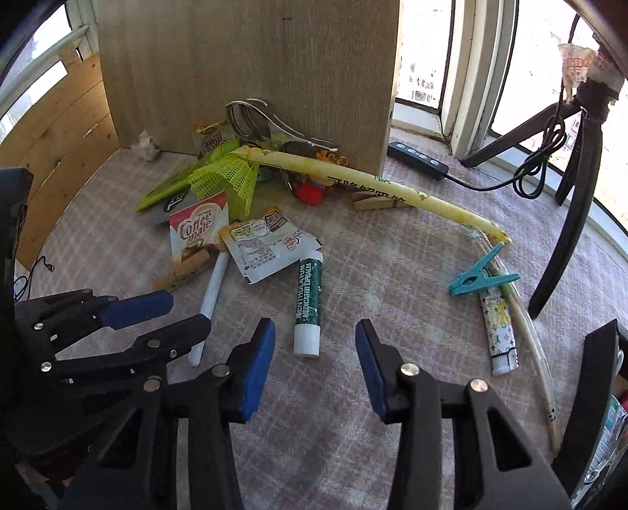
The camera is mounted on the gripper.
Q1. Let me know the depth of point x=160, y=331.
A1. roughly 105 millimeters

Q2. Locate the long yellow stick and estimate the distance from the camera (millimetres). Write skip for anything that's not in the picture.
A2. x=376, y=188, 161 millimeters

Q3. is there a wooden board here
Write 1 for yes and 0 for no.
A3. 1

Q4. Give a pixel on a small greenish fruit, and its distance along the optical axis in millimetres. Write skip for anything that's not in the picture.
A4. skip

